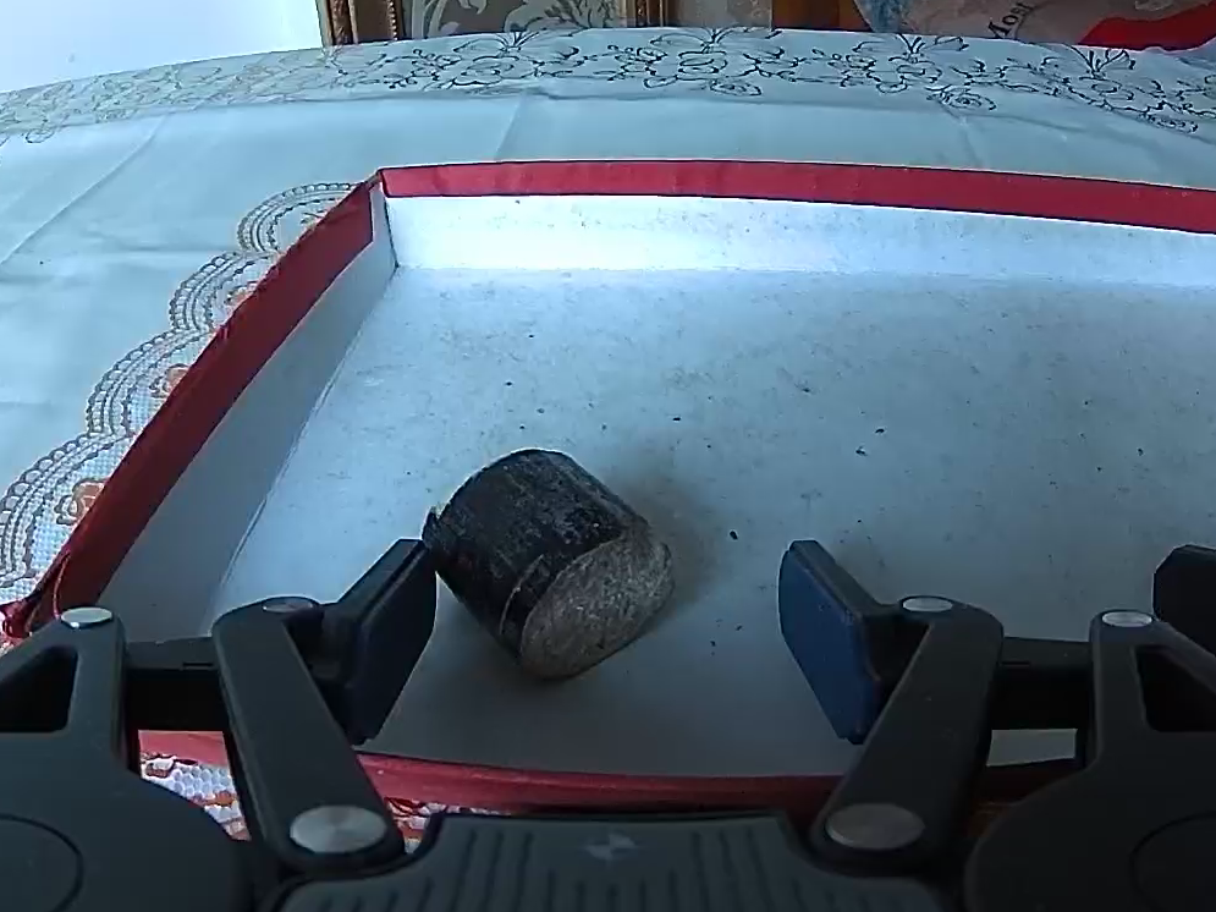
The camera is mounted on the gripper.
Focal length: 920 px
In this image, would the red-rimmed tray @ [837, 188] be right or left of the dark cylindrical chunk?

right

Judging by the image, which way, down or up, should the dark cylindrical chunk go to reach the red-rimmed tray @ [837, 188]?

up

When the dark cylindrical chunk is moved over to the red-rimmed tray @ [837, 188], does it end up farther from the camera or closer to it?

farther

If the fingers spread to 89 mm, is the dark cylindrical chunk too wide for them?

no

